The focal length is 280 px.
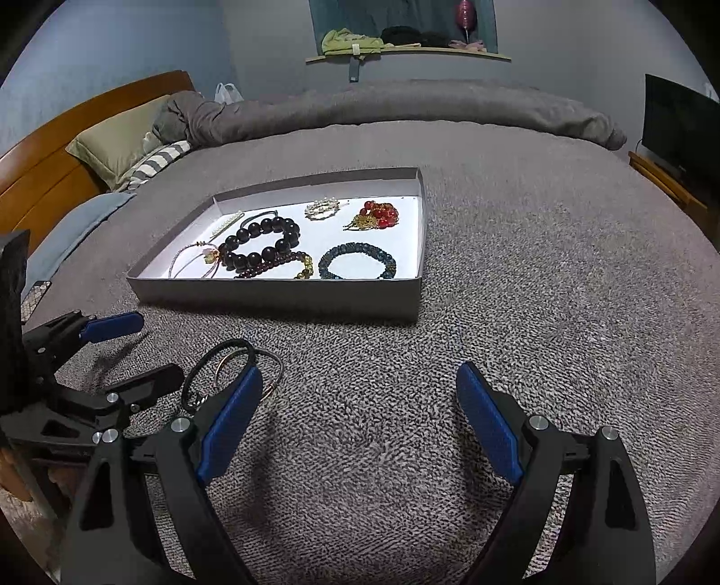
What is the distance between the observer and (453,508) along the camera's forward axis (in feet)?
0.305

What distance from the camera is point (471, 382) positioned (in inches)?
3.97

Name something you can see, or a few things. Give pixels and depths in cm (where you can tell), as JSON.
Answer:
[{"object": "grey textured blanket", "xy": [518, 293], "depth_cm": 17.1}, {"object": "metal hoop", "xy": [272, 367]}, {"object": "big black bead bracelet", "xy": [263, 243]}, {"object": "rolled duvet", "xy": [405, 108], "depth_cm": 64.2}, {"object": "dark blue bead bracelet", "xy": [358, 261]}, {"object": "wooden headboard", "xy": [54, 153]}]

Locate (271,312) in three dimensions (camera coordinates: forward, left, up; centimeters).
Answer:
(19.4, 6.1, -1.3)

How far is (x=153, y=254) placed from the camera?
26.2cm

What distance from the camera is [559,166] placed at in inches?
14.24

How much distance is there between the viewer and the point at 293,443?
0.408 ft

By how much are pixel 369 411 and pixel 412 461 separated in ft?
0.112

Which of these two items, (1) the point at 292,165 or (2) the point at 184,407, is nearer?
(2) the point at 184,407

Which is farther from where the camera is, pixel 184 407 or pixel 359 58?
pixel 359 58

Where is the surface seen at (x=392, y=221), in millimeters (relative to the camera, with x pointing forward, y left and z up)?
(261, -35, 71)

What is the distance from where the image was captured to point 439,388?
5.25 inches

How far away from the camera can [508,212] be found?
0.257m

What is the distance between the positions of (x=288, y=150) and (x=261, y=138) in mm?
282

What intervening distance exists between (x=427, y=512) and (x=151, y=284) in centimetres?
27.1

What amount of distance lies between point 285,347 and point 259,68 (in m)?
2.602

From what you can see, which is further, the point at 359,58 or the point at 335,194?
the point at 359,58

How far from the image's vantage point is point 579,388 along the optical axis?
111 mm
